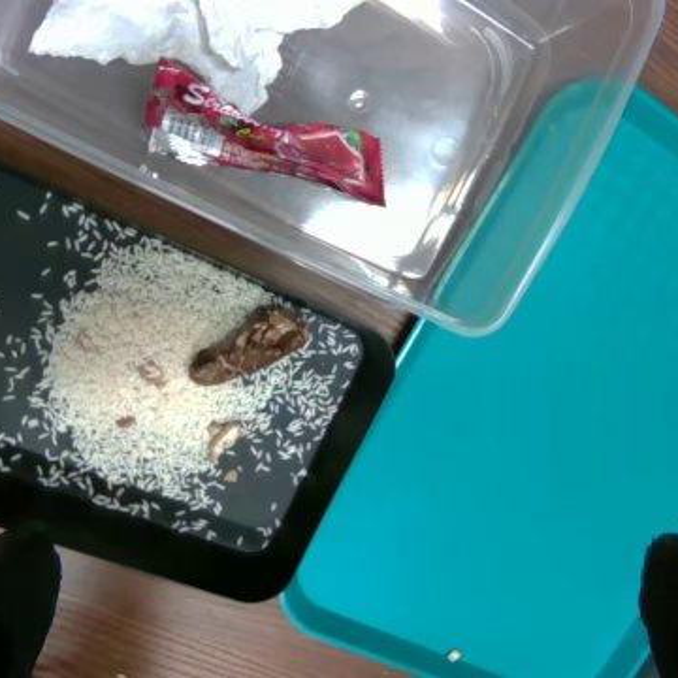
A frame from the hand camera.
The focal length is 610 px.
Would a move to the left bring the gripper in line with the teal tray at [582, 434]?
No.

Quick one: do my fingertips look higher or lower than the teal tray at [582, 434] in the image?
The fingertips are lower in the image.

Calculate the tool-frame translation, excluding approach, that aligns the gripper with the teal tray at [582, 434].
To line the gripper up with the teal tray at [582, 434] in its own frame, it should move 6.5 in to the right and 7.0 in down.

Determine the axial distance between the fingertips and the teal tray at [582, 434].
The fingertips would come level with the teal tray at [582, 434] after a forward move of 11.4 in.

